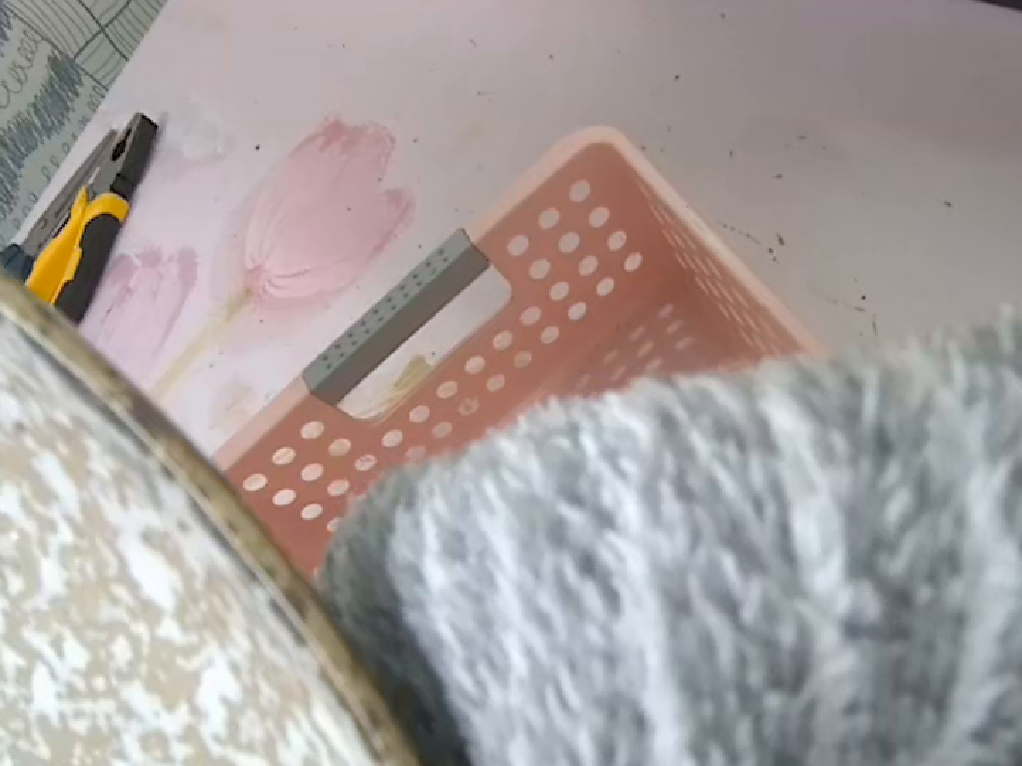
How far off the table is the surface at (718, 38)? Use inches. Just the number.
0.0
